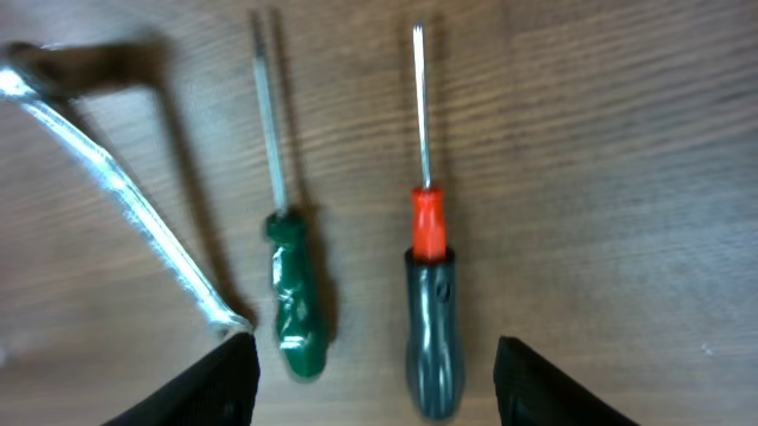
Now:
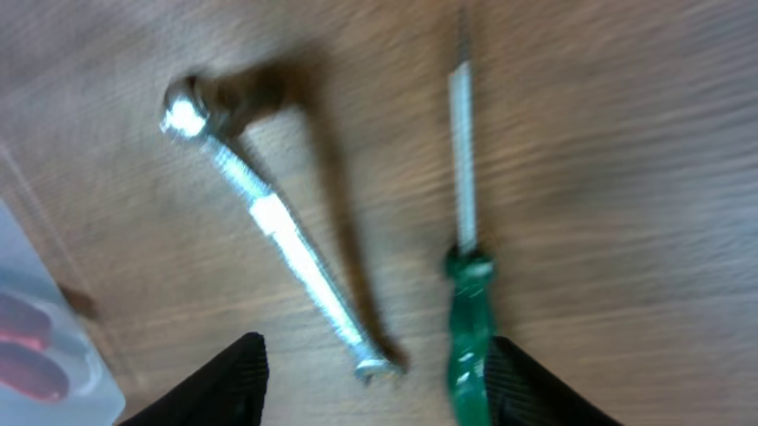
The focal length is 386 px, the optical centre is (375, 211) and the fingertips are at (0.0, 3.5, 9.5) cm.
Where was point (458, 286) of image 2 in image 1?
[277, 245]
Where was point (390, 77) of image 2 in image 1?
[216, 65]
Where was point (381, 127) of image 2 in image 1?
[213, 106]
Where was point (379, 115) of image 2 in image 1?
[210, 96]
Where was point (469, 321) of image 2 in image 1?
[286, 276]
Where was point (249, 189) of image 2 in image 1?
[83, 152]
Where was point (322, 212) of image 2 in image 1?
[173, 178]
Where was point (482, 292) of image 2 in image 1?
[295, 251]
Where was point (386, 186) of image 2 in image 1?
[221, 157]
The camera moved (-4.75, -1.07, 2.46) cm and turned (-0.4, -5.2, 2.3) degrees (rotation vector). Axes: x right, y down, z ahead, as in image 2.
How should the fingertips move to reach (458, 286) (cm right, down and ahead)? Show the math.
Same point in image 1: (277, 245)
Lens distortion: small
Corrected for the turn = (277, 245) rotated by (0.4, 5.2, -2.3) degrees = (315, 245)
Parallax in x = 315 − 458 = -143 px
Pixels from centre = 315 − 375 = -60 px
Depth = (focal length × move right − pixels from centre × move ahead) ÷ parallax = (386 × (-4.75) − (-60) × 2.46) ÷ (-143) = (-1833.5 − (-147.6)) ÷ (-143) = -1685.9 ÷ (-143) = 11.8 cm
Right of the camera = (x − centre x) × depth ÷ focal length = (458 − 375) × 11.8 ÷ 386 = 2.5 cm
Down from the camera = (y − centre y) × depth ÷ focal length = (286 − 211) × 11.8 ÷ 386 = 2.3 cm
From the fingertips = (right, down, depth) − fingertips = (2.5, 2.3, 11.8) − (0.0, 3.5, 9.5) = (2.5, -1.2, 2.3) cm
Between the fingers? no
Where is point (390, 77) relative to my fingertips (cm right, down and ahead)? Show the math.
Same point in image 1: (216, 65)
Lens distortion: small
Corrected for the turn = (216, 65) rotated by (0.4, 5.2, -2.3) degrees = (250, 72)
Parallax in x = 250 − 390 = -140 px
Pixels from centre = 250 − 375 = -125 px
Depth = (focal length × move right − pixels from centre × move ahead) ÷ parallax = (386 × (-4.75) − (-125) × 2.46) ÷ (-140) = (-1833.5 − (-307.5)) ÷ (-140) = -1526 ÷ (-140) = 10.9 cm
Right of the camera = (x − centre x) × depth ÷ focal length = (390 − 375) × 10.9 ÷ 386 = 0.4 cm
Down from the camera = (y − centre y) × depth ÷ focal length = (77 − 211) × 10.9 ÷ 386 = -3.8 cm
From the fingertips = (right, down, depth) − fingertips = (0.4, -3.8, 10.9) − (0.0, 3.5, 9.5) = (0.4, -7.3, 1.4) cm
Between the fingers? no
